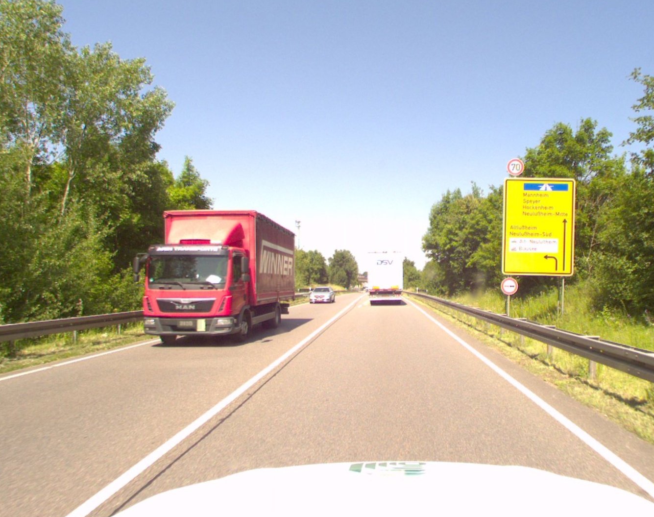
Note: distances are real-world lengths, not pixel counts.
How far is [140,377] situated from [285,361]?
8.63ft

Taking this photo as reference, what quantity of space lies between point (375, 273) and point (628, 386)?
27136mm

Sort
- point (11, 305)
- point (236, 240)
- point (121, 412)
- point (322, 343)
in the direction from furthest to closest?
point (11, 305) > point (236, 240) > point (322, 343) > point (121, 412)

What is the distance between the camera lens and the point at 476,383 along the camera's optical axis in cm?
691

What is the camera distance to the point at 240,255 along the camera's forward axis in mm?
13186

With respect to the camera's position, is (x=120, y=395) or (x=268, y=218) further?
(x=268, y=218)

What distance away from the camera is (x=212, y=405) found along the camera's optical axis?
6190 mm

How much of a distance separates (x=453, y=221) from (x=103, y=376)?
39480 mm

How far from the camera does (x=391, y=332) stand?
48.7 feet

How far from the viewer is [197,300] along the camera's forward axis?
13.0 m

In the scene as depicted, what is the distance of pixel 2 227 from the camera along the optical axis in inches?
581

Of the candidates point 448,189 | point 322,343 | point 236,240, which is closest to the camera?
point 322,343

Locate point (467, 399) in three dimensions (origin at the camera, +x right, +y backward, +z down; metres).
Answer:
(1.87, -6.02, 1.84)

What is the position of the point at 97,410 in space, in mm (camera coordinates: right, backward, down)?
(-2705, -5970, 1809)

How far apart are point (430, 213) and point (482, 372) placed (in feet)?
151

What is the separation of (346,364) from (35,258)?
34.7 feet

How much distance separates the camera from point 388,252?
112ft

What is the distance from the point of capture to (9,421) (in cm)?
570

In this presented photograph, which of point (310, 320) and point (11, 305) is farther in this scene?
point (310, 320)

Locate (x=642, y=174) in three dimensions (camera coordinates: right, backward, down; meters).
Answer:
(9.04, -12.75, -2.38)

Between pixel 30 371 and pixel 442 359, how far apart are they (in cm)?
757

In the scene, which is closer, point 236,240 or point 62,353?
point 62,353

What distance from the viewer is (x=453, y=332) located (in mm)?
14629
